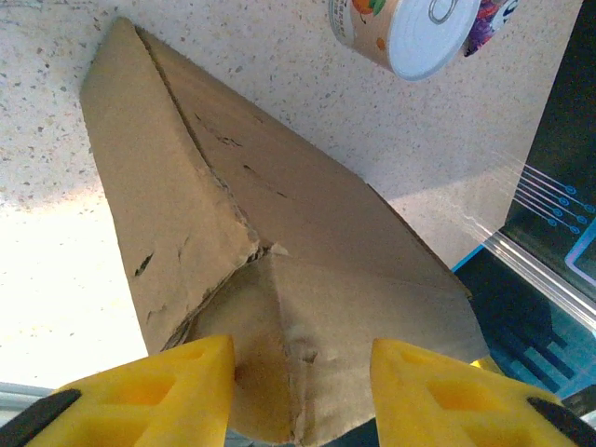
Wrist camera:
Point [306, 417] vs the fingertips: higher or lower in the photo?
lower

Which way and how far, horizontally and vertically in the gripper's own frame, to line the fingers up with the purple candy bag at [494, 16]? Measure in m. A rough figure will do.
0.16 m to the right; 0.09 m up

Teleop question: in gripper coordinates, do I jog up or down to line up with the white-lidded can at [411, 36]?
up

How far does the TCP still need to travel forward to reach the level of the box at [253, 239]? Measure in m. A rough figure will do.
0.02 m

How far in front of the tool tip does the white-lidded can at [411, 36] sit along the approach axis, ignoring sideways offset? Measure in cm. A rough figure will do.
18 cm

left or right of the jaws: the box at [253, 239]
left

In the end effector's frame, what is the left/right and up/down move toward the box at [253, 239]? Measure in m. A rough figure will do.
0.01 m to the left; 0.02 m up

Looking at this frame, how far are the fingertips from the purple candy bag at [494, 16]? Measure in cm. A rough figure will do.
34 cm

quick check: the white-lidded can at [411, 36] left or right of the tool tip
right

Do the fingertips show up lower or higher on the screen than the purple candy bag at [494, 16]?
lower

